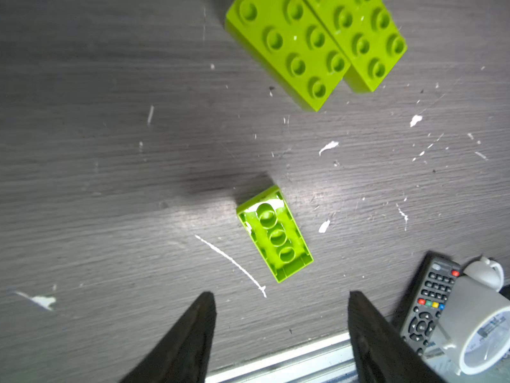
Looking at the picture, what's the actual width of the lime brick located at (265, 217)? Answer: 0.031 m.
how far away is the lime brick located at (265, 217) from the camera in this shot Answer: 0.144 m.
